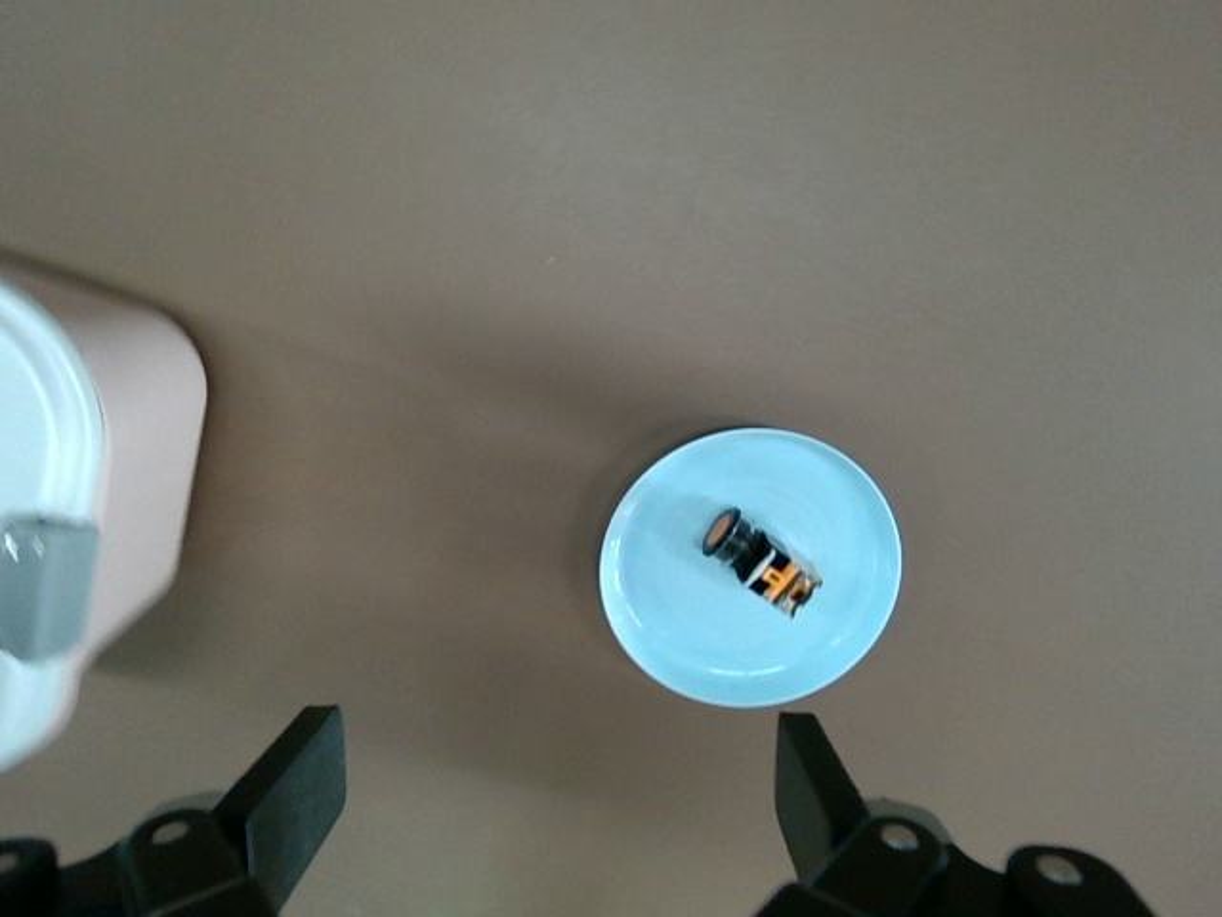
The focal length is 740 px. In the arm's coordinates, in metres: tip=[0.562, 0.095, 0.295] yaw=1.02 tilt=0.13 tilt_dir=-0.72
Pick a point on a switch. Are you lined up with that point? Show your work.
Switch: pixel (758, 562)
Spot straight below the gripper: (603, 444)
Gap right in the picture ≈ 0.091 m
Gap up in the picture ≈ -0.062 m
Picture right, in the arm's axes = (cos(yaw), sin(yaw)) = (cos(1.02), sin(1.02)) = (0.523, 0.852)
Picture up, in the arm's axes = (-sin(yaw), cos(yaw)) = (-0.852, 0.523)
Move = gap right · picture right + gap up · picture up = 0.091 · (0.523, 0.852) + (-0.062) · (-0.852, 0.523) = (0.100, 0.045) m
Goal = tip + move = (0.562, 0.095) + (0.100, 0.045) = (0.662, 0.140) m
Distance to move = √(0.100² + 0.045²) = 0.110 m
Lined up (within 0.02 m)? 0.110 ≥ 0.02, so no
